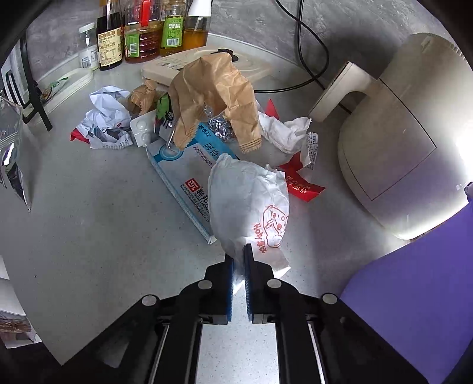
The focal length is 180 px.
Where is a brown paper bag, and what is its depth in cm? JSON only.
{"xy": [210, 81], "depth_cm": 9.6}
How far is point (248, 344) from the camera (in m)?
0.111
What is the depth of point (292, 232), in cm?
16.3
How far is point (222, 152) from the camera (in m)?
0.158
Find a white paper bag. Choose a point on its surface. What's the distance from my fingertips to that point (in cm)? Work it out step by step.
Where the fingertips would meet: pixel (237, 252), depth ~ 12.9 cm
White paper bag: pixel (248, 196), depth ~ 11.6 cm
Ahead = object depth - fingertip depth = 11.6 - 12.9 = -1.3 cm
Right of the fingertips ~ 0.7 cm
Down from the fingertips ~ -4.0 cm
Distance = sqrt(ahead**2 + right**2 + down**2) = sqrt((-1.3)**2 + 0.7**2 + (-4.0)**2) = 4.3 cm
